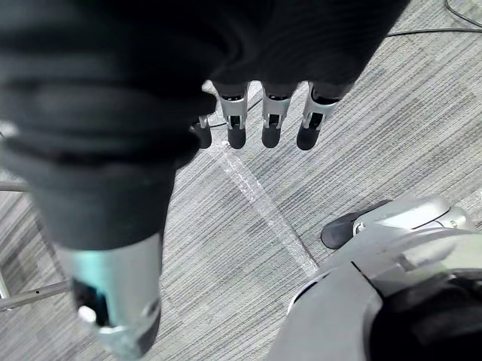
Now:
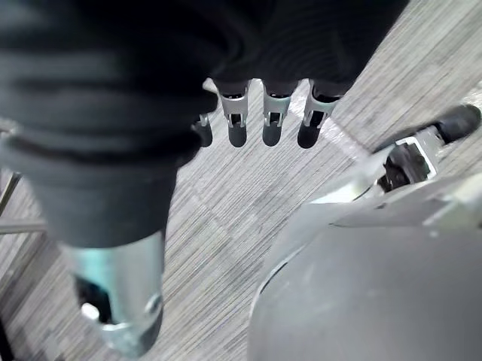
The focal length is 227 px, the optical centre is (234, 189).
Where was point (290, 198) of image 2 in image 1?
[241, 295]
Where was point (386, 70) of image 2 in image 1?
[342, 190]
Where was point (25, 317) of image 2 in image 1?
out of view
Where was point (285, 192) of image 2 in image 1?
[238, 288]
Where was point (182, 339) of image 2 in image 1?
out of view
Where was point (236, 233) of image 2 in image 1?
[187, 318]
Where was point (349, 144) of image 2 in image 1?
[300, 253]
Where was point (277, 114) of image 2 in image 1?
on the gripper
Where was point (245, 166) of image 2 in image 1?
[203, 253]
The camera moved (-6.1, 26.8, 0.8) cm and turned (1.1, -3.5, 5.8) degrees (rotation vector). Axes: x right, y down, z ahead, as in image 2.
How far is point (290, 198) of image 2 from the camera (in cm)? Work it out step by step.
In image 1: (241, 295)
Lens distortion: small
With the camera's turn undone = (241, 295) rotated by (-1.1, 3.5, -5.8) degrees = (266, 299)
Disparity in y = 299 - 198 = 101 px
Pixels from centre = 299 - 189 = 110 px
Depth = (focal length × move down - pixels from centre × move ahead) / disparity = (227 × 26.8 - 110 × 0.8) / 101 = (6083.6 - 88) / 101 = 5995.6 / 101 = 59.4 cm
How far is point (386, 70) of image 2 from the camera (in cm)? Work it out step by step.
In image 1: (342, 190)
Lens distortion: small
With the camera's turn undone = (342, 190) rotated by (-1.1, 3.5, -5.8) degrees = (359, 182)
Disparity in y = 182 - 70 = 112 px
Pixels from centre = 182 - 189 = -7 px
Depth = (focal length × move down - pixels from centre × move ahead) / disparity = (227 × 26.8 - (-7) × 0.8) / 112 = (6083.6 - (-5.6)) / 112 = 6089.2 / 112 = 54.4 cm
